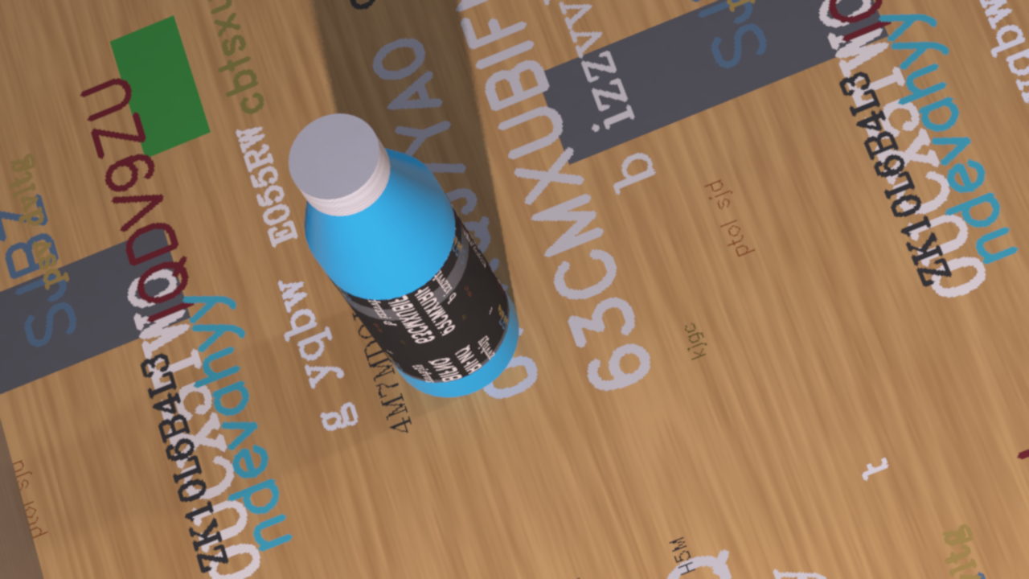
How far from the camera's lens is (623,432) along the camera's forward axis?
119.1cm

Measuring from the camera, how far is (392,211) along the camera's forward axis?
109.8 centimetres

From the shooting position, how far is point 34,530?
1.23m

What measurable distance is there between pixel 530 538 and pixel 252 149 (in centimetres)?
19.3

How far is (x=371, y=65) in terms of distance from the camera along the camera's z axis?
127.1 centimetres

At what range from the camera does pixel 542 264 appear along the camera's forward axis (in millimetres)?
1223

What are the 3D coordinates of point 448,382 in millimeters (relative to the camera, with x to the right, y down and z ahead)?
(-23, 33, 1198)

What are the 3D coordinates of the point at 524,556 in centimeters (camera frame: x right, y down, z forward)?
(0.3, 9.2, 118.1)

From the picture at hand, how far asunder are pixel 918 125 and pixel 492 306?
6.56 inches

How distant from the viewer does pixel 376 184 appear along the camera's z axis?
1.08 m

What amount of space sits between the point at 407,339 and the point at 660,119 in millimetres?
140

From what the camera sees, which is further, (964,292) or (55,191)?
(55,191)

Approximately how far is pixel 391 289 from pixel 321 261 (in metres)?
0.03

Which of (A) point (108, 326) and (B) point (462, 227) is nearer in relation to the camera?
(B) point (462, 227)

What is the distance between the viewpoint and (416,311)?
3.742ft

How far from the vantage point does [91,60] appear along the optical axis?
1.30 m

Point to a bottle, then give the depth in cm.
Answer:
[402, 258], 111.0 cm

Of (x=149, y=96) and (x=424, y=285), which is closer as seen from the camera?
(x=424, y=285)
